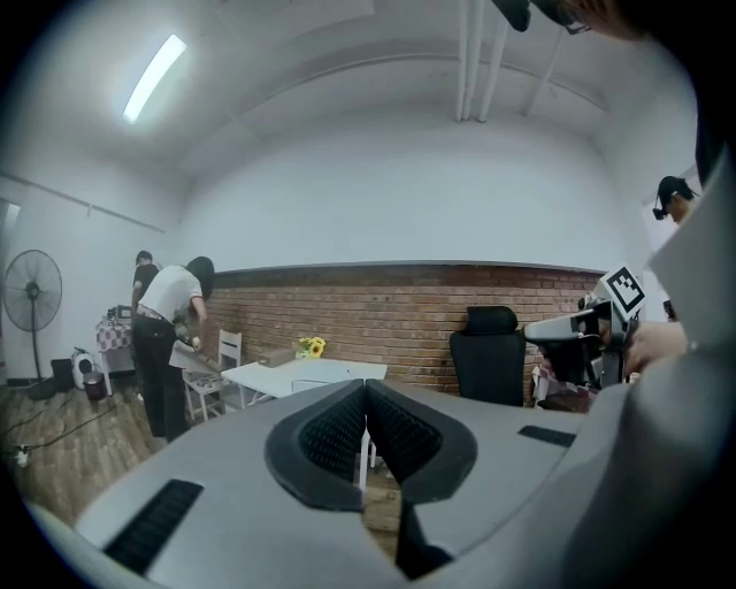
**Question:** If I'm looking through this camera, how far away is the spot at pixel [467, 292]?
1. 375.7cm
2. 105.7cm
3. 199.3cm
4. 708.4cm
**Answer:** 2

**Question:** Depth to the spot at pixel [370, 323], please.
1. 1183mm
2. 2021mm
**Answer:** 1

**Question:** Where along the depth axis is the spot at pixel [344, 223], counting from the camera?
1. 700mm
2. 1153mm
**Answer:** 2

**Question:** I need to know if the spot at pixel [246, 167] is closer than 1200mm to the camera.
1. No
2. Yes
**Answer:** 1

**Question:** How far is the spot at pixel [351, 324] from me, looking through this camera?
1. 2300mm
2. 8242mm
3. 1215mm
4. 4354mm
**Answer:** 3

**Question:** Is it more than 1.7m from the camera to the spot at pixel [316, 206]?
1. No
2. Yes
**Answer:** 1

